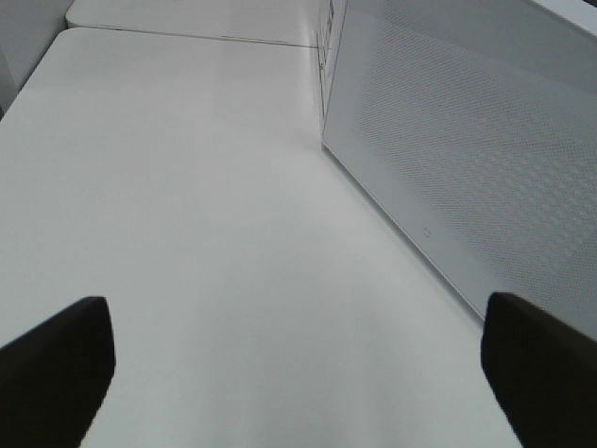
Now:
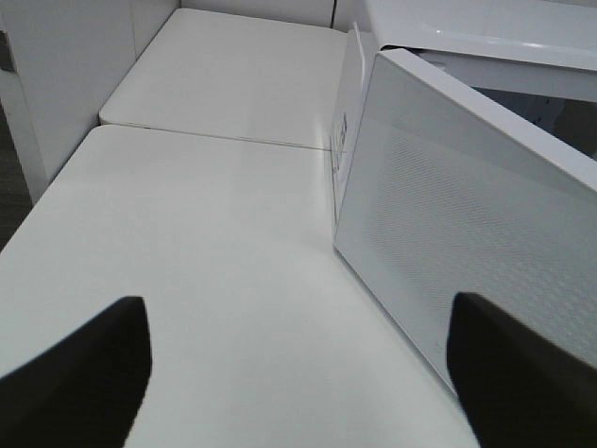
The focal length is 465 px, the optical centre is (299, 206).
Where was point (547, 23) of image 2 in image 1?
out of view
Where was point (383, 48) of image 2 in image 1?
out of view
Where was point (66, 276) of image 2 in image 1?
[47, 183]
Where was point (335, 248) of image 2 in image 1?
[324, 145]
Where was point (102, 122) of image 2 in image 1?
[69, 25]
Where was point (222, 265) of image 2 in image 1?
[208, 167]
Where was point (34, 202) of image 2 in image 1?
[6, 112]
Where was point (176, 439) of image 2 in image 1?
[171, 330]
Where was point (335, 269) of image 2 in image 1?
[325, 167]
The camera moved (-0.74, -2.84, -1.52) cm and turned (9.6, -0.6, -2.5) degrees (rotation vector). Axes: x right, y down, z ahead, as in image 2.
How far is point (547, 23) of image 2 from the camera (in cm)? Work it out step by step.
Same point in image 1: out of view, so can't triangulate
Depth ≈ 53.2 cm
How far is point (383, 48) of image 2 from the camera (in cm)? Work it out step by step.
Same point in image 1: out of view, so can't triangulate
Depth ≈ 42.7 cm
